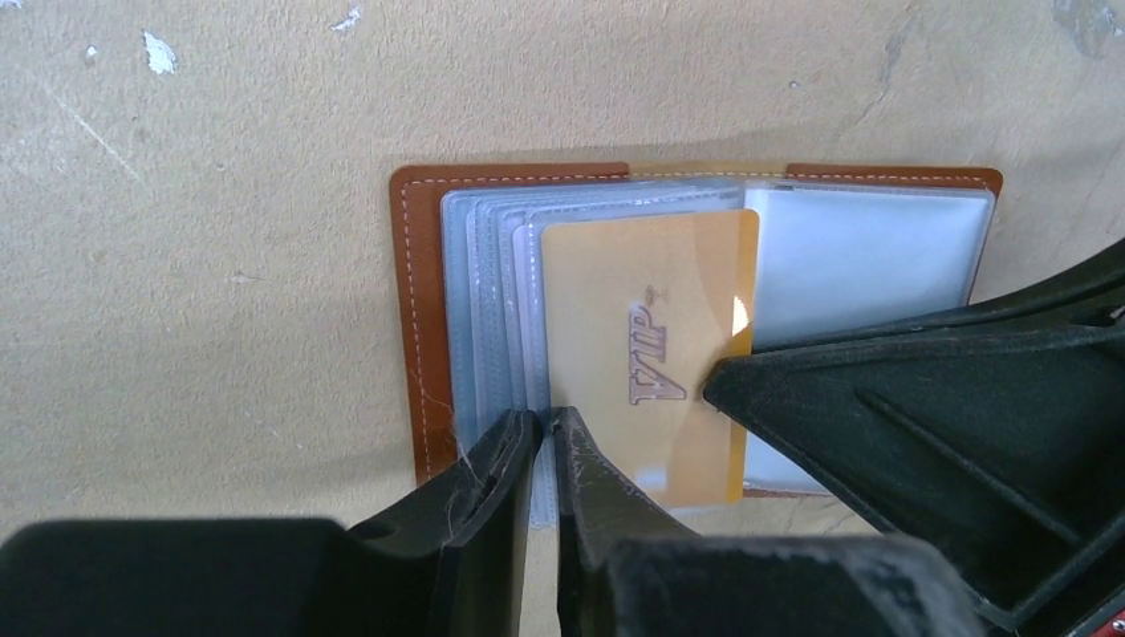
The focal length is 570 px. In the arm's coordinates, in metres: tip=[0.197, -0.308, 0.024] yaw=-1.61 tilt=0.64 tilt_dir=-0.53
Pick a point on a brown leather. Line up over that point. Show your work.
Brown leather: pixel (419, 182)
Going straight down, the gripper lands at: (526, 399)
Gap right in the image ≈ -0.026 m
Gap up in the image ≈ 0.060 m
Image right, in the arm's axes = (cos(yaw), sin(yaw)) = (cos(-1.61), sin(-1.61)) = (-0.039, -0.999)
Image up, in the arm's axes = (-sin(yaw), cos(yaw)) = (0.999, -0.039)
Move = gap right × image right + gap up × image up = -0.026 × (-0.039, -0.999) + 0.060 × (0.999, -0.039) = (0.061, 0.024) m
Target = tip + move = (0.197, -0.308) + (0.061, 0.024) = (0.258, -0.284) m
Length of the move = √(0.061² + 0.024²) = 0.066 m
Lined up before the move (within 0.02 m)? 0.066 ≥ 0.02, so no
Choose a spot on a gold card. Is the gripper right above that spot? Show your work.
Gold card: pixel (650, 275)
Going straight down, the gripper lands at: (526, 399)
Gap right in the image ≈ 0.027 m
Gap up in the image ≈ 0.037 m
Image right, in the arm's axes = (cos(yaw), sin(yaw)) = (cos(-1.61), sin(-1.61)) = (-0.039, -0.999)
Image up, in the arm's axes = (-sin(yaw), cos(yaw)) = (0.999, -0.039)
Move = gap right × image right + gap up × image up = 0.027 × (-0.039, -0.999) + 0.037 × (0.999, -0.039) = (0.036, -0.028) m
Target = tip + move = (0.197, -0.308) + (0.036, -0.028) = (0.233, -0.336) m
Length of the move = √(0.036² + (-0.028)²) = 0.046 m
Lined up (within 0.02 m)? 0.046 ≥ 0.02, so no
